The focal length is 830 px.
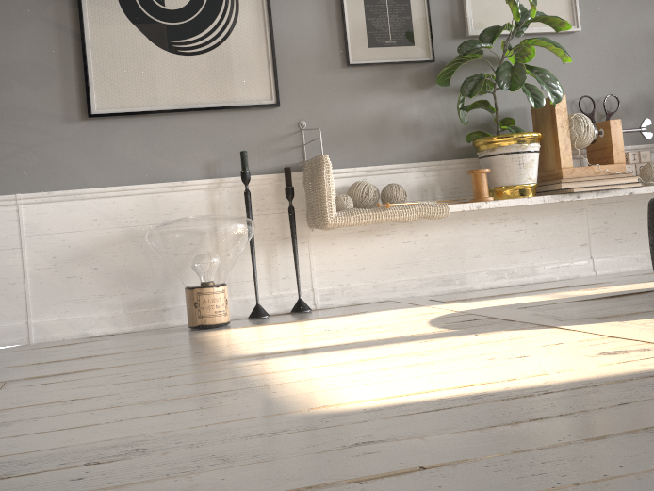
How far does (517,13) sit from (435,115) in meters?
0.59

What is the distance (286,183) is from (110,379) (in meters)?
1.50

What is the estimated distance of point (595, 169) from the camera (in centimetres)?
373

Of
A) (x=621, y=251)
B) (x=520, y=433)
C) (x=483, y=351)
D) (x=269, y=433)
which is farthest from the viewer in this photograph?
(x=621, y=251)

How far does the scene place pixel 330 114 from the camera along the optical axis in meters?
3.67

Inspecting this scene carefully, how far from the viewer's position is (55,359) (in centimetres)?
270

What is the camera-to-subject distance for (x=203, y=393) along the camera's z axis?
1.86 meters

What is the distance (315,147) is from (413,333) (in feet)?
4.42

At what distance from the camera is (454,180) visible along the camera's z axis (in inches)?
151

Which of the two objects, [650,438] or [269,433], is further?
[269,433]

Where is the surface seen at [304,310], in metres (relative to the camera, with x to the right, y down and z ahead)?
(-0.09, 0.27, 3.48)

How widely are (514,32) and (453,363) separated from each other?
6.69ft

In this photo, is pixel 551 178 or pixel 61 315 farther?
pixel 551 178

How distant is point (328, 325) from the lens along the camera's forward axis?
2.94 m

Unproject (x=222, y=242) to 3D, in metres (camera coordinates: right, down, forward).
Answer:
(-0.39, -0.01, 3.09)

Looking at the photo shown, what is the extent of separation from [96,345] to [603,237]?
2.42m

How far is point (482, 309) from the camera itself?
117 inches

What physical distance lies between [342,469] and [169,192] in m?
2.46

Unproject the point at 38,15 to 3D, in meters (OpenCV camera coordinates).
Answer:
(-1.18, -0.94, 3.33)

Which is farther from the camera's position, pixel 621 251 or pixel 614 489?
pixel 621 251

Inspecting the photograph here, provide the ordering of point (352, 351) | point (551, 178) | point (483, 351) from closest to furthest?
point (483, 351) → point (352, 351) → point (551, 178)

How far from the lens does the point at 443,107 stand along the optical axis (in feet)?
12.5

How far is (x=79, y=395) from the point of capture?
198 cm
